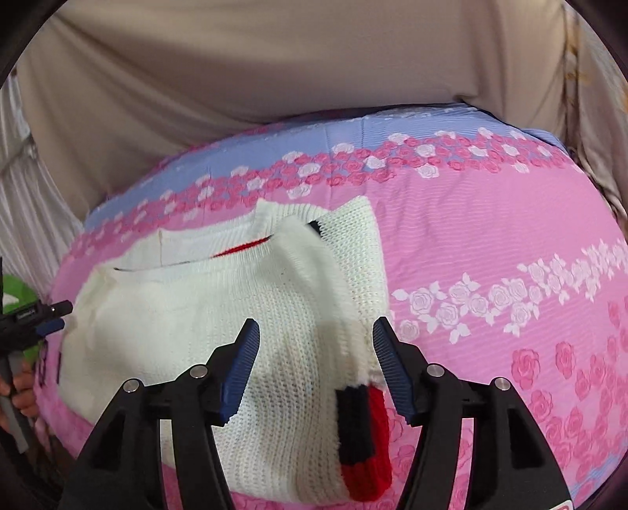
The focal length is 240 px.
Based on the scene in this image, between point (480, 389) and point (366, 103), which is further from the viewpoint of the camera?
point (366, 103)

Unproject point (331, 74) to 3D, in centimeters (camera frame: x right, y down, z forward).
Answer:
(3.3, -38.5, 38.4)

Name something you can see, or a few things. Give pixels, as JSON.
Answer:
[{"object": "sweater", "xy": [196, 314]}]

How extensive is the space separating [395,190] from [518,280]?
0.623 feet

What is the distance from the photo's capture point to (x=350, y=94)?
43.4 cm

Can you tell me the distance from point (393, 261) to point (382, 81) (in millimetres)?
407

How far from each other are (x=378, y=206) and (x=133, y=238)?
45.3 centimetres

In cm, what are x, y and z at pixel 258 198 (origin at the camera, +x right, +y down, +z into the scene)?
(-8.6, -9.8, 35.1)

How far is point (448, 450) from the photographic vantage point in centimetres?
4.1

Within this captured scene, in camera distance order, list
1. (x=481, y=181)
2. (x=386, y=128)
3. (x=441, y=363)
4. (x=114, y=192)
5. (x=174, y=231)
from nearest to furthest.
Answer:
1. (x=441, y=363)
2. (x=481, y=181)
3. (x=174, y=231)
4. (x=386, y=128)
5. (x=114, y=192)

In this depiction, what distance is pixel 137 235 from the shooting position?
15.33 inches

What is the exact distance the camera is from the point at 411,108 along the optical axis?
0.442 metres

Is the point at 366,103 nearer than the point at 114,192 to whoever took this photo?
Yes

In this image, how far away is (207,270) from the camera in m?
0.267

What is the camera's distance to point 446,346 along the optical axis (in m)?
0.176

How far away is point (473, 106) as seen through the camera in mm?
385

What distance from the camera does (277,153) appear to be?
42.9 cm

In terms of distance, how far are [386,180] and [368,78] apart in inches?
10.77
